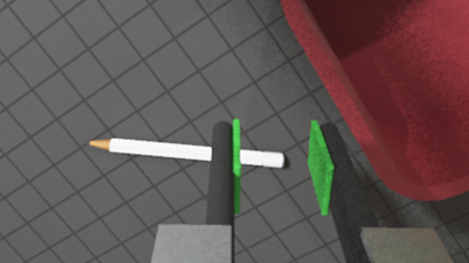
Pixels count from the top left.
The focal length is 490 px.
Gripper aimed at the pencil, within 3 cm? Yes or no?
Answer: No
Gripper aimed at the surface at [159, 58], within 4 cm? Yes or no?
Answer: No
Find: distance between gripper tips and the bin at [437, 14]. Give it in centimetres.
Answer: 13.1 cm
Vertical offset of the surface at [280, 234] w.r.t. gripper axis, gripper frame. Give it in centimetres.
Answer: Down by 12.0 cm
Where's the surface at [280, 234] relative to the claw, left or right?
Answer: Right
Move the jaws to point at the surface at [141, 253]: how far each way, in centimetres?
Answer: Left by 7.5 cm, down by 14.2 cm
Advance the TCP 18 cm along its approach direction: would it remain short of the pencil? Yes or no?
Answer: No
